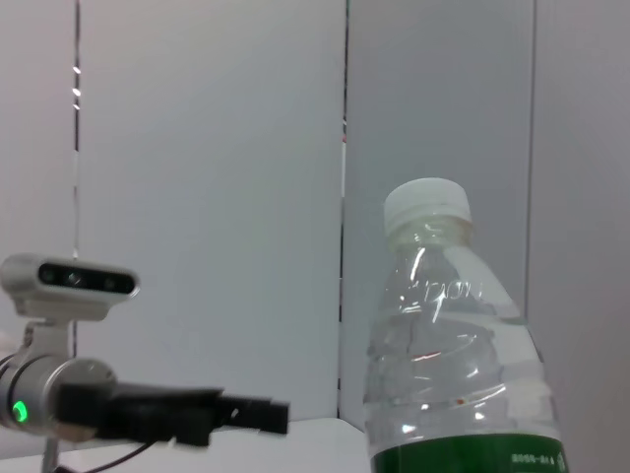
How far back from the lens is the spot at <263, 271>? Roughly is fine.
0.93m
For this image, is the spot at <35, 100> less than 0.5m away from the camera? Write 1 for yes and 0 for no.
0
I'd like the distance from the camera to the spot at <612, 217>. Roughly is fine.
0.53m
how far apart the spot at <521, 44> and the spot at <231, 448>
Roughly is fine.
0.63m
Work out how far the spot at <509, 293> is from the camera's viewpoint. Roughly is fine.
0.65m
